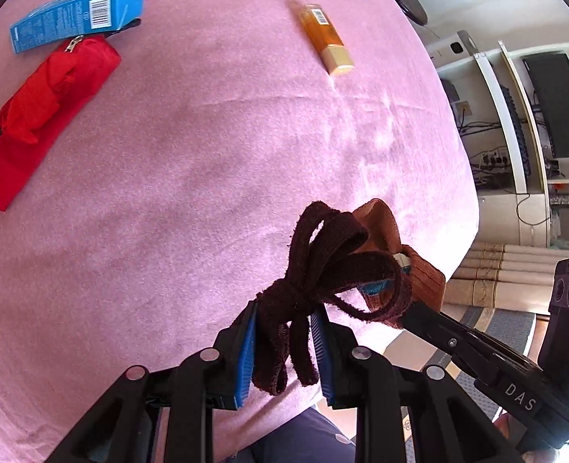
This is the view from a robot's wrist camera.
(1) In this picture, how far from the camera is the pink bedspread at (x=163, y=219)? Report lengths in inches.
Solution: 7.6
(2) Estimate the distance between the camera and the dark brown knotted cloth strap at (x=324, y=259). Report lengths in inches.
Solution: 3.9
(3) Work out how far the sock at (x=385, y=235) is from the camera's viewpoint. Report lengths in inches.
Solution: 5.8
